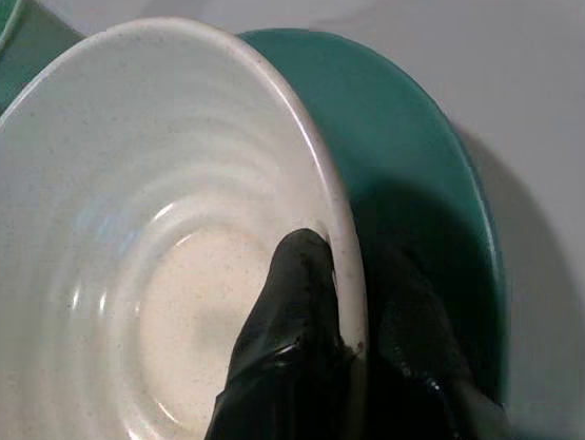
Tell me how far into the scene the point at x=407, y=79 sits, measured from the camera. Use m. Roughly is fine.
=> 0.13 meters
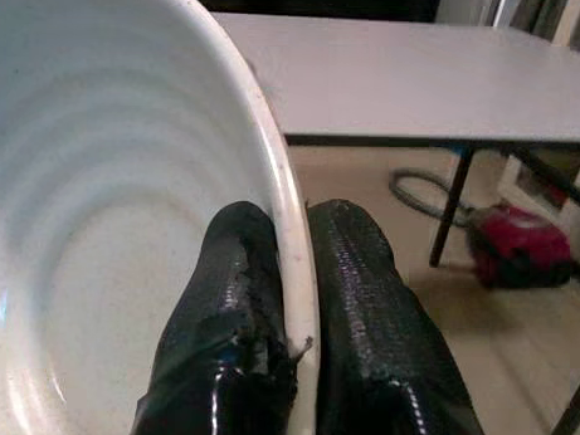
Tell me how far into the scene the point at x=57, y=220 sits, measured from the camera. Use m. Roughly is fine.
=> 0.14 meters
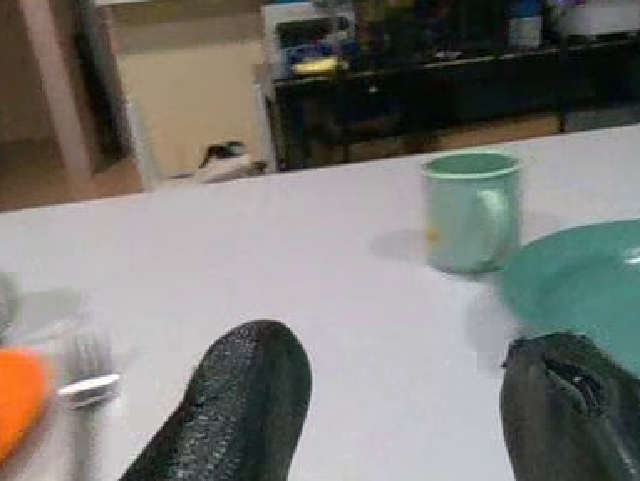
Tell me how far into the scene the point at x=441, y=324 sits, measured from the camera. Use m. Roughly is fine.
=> 0.44 meters
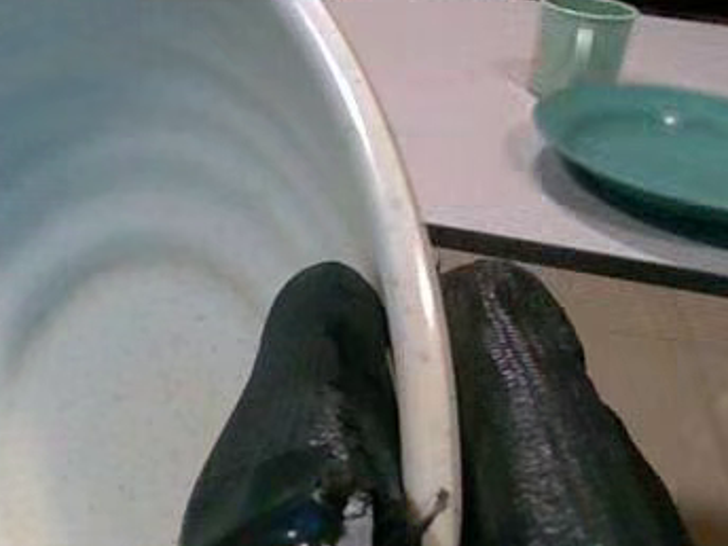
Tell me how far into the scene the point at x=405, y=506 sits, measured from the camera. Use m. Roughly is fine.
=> 0.06 meters
